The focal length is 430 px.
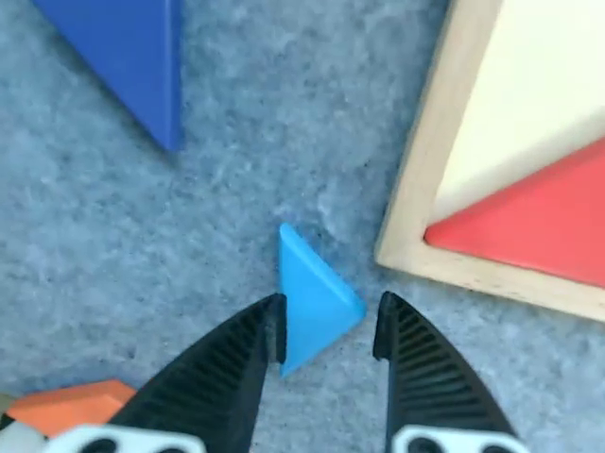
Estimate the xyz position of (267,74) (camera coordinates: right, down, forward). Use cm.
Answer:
(-1.2, -3.8, 10.6)

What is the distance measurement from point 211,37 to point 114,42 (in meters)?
0.022

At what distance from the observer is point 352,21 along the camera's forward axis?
10.1cm

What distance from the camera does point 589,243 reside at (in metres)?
0.106

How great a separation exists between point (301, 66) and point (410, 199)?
1.69 inches

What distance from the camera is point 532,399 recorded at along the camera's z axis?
0.133 m

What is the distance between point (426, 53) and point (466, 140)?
2.3cm

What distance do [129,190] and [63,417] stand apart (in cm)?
7.6

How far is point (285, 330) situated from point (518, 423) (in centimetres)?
8.2

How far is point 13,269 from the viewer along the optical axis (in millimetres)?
128

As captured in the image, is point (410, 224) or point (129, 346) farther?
point (129, 346)

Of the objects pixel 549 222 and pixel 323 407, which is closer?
pixel 549 222

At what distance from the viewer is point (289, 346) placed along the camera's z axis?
0.127 meters

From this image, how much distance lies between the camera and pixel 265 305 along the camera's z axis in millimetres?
115

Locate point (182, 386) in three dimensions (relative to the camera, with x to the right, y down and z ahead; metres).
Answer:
(-0.027, 0.032, 0.087)

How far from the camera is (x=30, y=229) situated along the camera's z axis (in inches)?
4.86

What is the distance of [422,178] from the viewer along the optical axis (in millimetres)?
105

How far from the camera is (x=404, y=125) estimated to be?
4.28 inches

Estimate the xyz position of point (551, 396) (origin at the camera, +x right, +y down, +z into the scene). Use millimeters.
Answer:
(74, 53, 132)

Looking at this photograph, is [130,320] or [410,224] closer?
[410,224]
